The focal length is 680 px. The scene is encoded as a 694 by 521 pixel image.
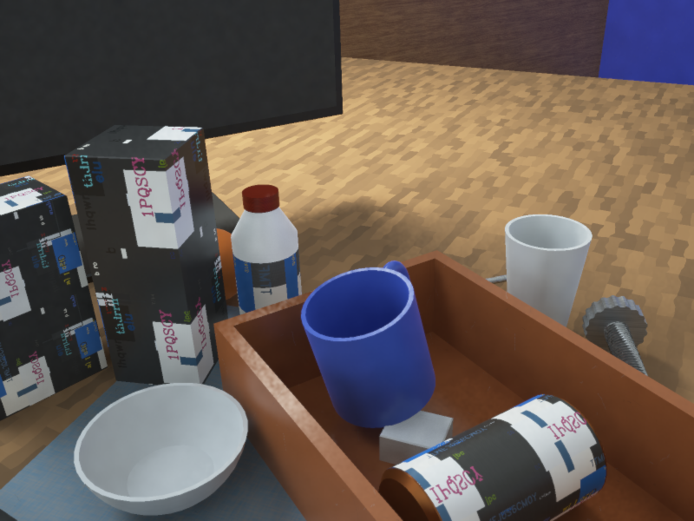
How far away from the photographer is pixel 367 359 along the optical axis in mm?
426

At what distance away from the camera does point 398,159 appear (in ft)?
3.275

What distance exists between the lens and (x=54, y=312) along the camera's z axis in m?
0.517

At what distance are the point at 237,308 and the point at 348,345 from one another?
24.7 cm

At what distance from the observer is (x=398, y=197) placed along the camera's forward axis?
0.872 metres

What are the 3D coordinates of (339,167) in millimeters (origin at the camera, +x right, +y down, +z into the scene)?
(-11, -133, 977)

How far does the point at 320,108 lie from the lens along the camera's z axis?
835 millimetres

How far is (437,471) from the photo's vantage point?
0.362 meters

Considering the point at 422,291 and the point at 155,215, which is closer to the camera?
the point at 155,215

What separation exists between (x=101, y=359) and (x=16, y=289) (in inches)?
3.90

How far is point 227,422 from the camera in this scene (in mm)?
469

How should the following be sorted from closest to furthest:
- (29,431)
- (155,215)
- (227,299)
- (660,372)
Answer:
(155,215)
(29,431)
(660,372)
(227,299)

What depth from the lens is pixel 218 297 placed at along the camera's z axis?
1.847 feet

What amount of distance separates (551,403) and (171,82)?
0.528m

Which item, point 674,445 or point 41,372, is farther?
point 41,372

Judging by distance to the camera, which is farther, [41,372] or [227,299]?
[227,299]

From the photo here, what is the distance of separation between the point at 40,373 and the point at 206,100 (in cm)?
36.4

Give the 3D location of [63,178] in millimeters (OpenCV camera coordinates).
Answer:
(-400, -116, 968)

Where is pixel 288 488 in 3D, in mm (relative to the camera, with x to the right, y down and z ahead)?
(-37, 145, 437)

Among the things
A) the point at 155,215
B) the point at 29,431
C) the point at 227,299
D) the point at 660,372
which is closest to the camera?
the point at 155,215

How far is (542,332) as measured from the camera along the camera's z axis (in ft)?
1.556

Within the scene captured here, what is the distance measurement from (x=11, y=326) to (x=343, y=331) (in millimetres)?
240

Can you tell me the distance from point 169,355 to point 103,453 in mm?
97
